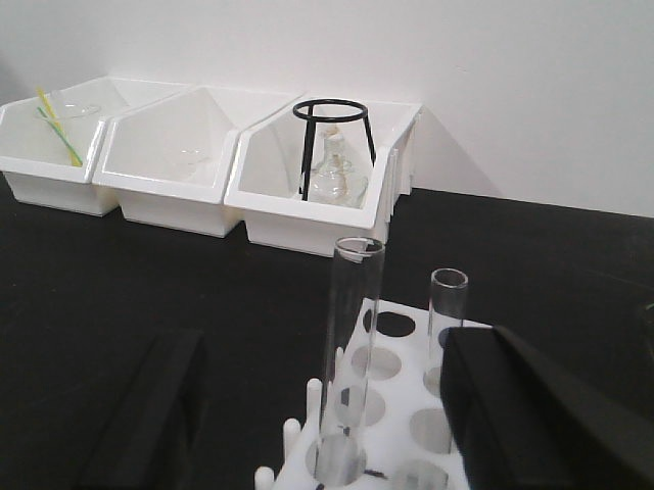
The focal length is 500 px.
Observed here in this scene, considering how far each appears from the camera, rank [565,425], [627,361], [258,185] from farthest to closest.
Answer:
[258,185]
[627,361]
[565,425]

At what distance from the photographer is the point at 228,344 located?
0.40 m

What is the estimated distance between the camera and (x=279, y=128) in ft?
1.91

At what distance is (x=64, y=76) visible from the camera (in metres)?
0.79

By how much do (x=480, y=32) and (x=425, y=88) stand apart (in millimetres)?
86

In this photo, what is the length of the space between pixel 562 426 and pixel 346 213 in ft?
1.30

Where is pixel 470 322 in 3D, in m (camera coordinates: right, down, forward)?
(0.116, 0.075, 0.411)

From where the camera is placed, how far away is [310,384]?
0.876ft

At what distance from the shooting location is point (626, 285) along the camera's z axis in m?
0.48

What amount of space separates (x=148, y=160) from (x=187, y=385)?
55.8 centimetres

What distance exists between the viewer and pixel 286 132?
600 mm

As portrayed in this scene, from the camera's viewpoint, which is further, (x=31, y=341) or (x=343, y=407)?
(x=31, y=341)

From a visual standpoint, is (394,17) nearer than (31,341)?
No

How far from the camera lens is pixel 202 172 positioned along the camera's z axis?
69.3 cm

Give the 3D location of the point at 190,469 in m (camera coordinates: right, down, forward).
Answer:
(-0.080, 0.141, 0.300)

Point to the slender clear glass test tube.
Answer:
[347, 336]

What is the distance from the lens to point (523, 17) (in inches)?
21.87

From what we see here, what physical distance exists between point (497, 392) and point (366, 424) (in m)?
0.14
